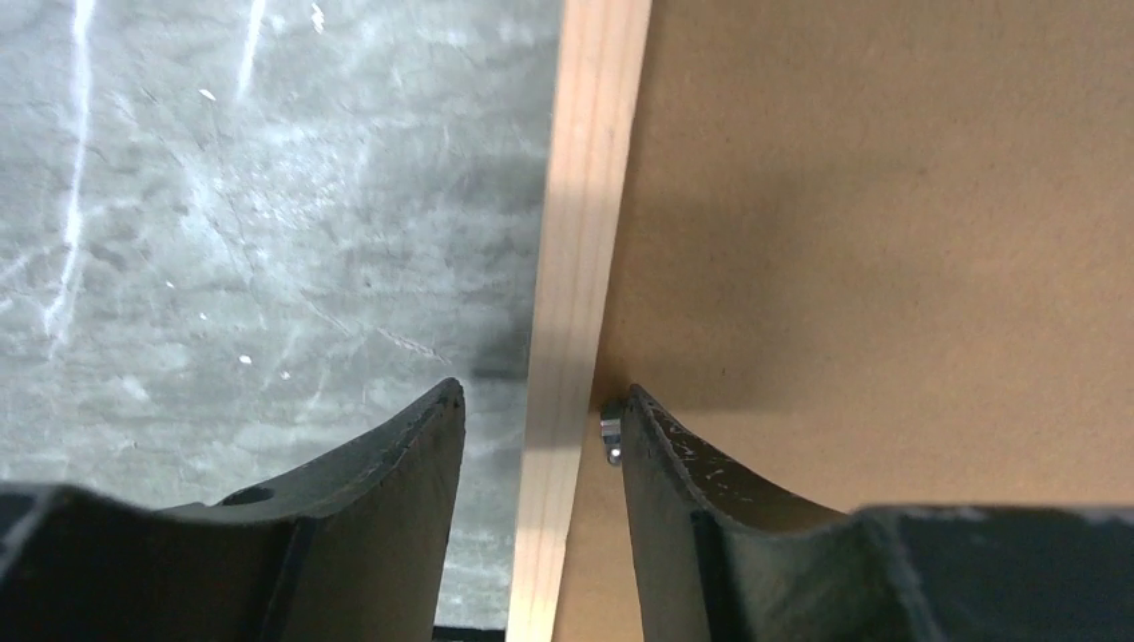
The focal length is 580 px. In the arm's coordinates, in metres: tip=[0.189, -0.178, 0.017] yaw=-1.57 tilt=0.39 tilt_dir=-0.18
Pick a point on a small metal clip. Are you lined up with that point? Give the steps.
Small metal clip: pixel (607, 431)
Where the gripper would land: (541, 392)
Error right in the picture ≈ 0.018 m
Error up in the picture ≈ -0.014 m
Picture right, in the arm's axes = (cos(yaw), sin(yaw)) = (cos(-1.57), sin(-1.57)) = (0.001, -1.000)
Picture up, in the arm's axes = (-sin(yaw), cos(yaw)) = (1.000, 0.001)
Move = error right × picture right + error up × picture up = 0.018 × (0.001, -1.000) + (-0.014) × (1.000, 0.001) = (-0.014, -0.018) m
Target = tip + move = (0.189, -0.178) + (-0.014, -0.018) = (0.175, -0.196) m
Length of the move = √((-0.014)² + (-0.018)²) = 0.023 m
Lined up (within 0.02 m)? 0.023 ≥ 0.02, so no
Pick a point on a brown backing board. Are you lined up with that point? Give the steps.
Brown backing board: pixel (872, 301)
Where the gripper would land: (541, 392)
Error right in the picture ≈ 0.084 m
Error up in the picture ≈ 0.023 m
Picture right, in the arm's axes = (cos(yaw), sin(yaw)) = (cos(-1.57), sin(-1.57)) = (0.001, -1.000)
Picture up, in the arm's axes = (-sin(yaw), cos(yaw)) = (1.000, 0.001)
Move = error right × picture right + error up × picture up = 0.084 × (0.001, -1.000) + 0.023 × (1.000, 0.001) = (0.023, -0.084) m
Target = tip + move = (0.189, -0.178) + (0.023, -0.084) = (0.212, -0.262) m
Length of the move = √(0.023² + (-0.084)²) = 0.087 m
Lined up (within 0.02 m)? 0.087 ≥ 0.02, so no
